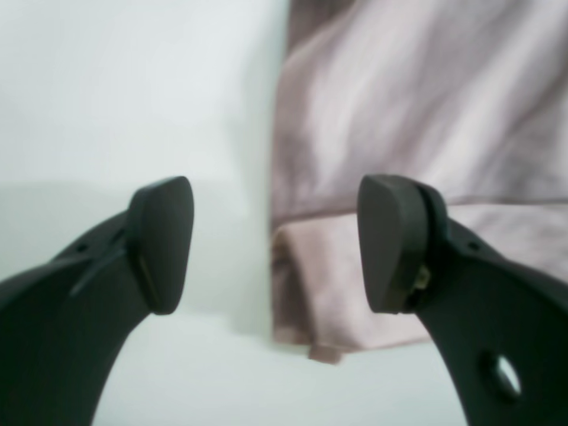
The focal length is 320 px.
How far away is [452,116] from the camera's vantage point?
0.14 meters

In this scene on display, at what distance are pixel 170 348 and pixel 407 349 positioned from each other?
0.14 metres

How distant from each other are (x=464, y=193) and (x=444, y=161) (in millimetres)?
20

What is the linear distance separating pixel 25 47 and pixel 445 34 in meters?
0.18

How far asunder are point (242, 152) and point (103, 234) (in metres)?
0.09

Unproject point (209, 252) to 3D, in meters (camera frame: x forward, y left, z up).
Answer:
(0.171, 0.039, -0.021)

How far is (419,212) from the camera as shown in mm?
78

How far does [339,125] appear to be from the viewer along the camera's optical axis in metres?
0.15

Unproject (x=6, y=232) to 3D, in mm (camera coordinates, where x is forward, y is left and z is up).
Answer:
(164, 142, -10)

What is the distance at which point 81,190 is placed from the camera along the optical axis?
15.9 cm

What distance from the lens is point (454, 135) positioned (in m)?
0.15

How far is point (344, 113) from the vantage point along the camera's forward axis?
0.478 feet

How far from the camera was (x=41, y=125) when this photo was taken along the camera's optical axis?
15.0 centimetres

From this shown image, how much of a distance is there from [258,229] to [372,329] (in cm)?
8.1

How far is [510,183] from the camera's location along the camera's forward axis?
0.15 m

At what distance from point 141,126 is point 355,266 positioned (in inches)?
4.93

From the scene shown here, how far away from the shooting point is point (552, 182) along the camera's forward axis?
5.98 inches

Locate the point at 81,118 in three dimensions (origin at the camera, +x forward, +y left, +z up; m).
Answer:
(0.150, 0.095, 0.044)
